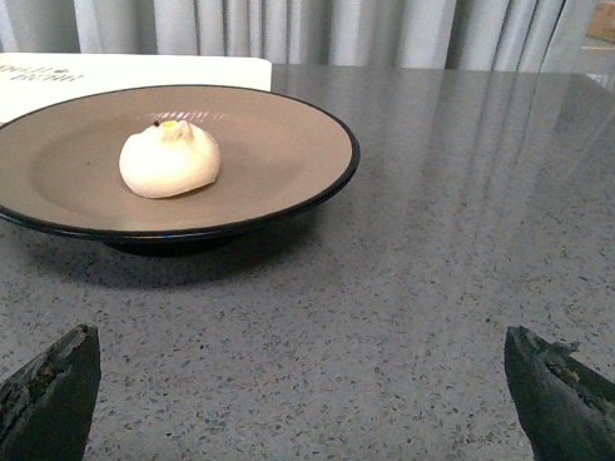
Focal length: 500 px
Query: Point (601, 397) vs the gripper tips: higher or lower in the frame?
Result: lower
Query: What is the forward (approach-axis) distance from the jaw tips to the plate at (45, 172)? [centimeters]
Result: 20.4 cm
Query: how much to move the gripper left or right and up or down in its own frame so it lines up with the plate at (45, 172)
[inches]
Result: left by 5.3 in; down by 2.1 in
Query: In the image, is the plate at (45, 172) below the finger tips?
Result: no
